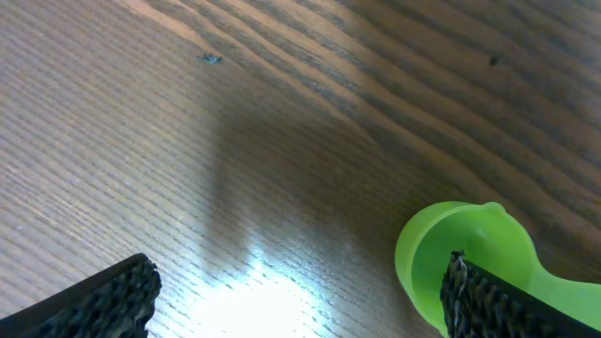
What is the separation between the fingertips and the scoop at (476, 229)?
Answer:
My estimate: 3.0 inches.
